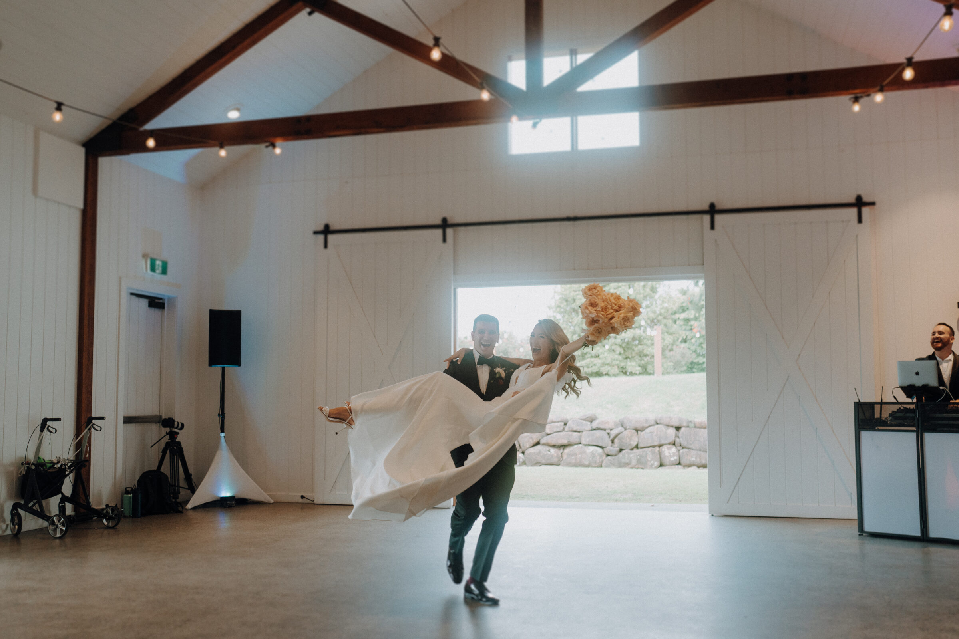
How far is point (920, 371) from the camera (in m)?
6.082
